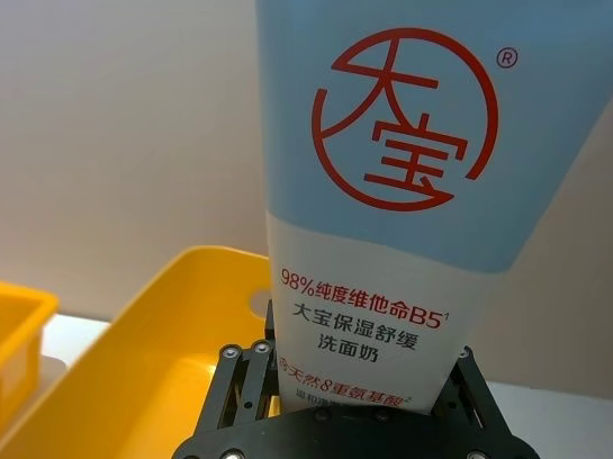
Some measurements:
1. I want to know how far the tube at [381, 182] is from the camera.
9.3 cm.
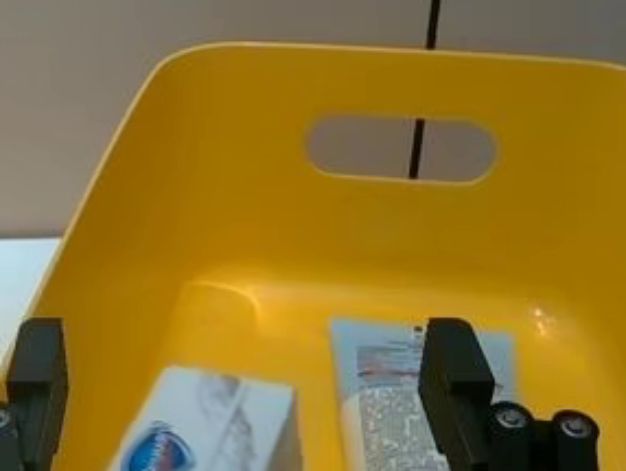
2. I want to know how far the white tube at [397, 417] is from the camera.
31.6 cm.
